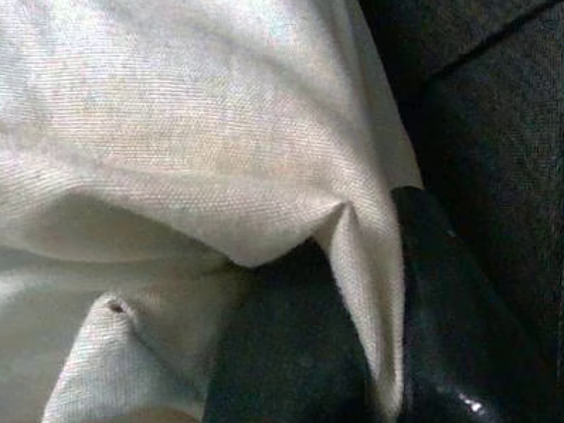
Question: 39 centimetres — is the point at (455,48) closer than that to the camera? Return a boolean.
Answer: True

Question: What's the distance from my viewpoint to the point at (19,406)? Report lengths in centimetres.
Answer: Approximately 7.9 centimetres.

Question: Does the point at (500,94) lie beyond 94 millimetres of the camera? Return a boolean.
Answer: True

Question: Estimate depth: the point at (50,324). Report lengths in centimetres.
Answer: It's about 7.4 centimetres away.

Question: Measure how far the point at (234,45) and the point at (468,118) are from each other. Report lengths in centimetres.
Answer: Roughly 13.6 centimetres.

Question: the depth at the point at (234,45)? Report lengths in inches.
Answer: About 3.0 inches from the camera.

